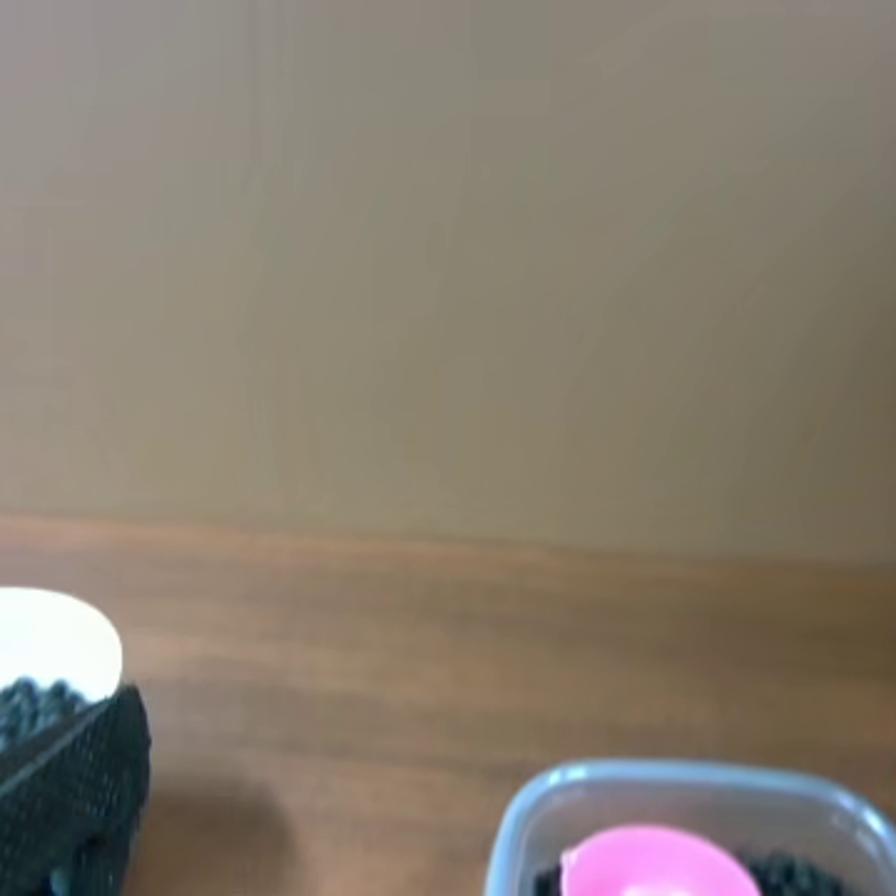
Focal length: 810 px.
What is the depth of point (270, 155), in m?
0.542
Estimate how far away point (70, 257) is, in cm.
58.2
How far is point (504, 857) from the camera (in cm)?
30.2
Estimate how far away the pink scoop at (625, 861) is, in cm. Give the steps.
Actual size: about 7.0 cm
Endpoints: (563, 861), (737, 861)
Apparent size = 737 - 563 = 174 px
Depth = focal length * actual size / apparent size = 810 * 7.0 / 174 = 32.6 cm
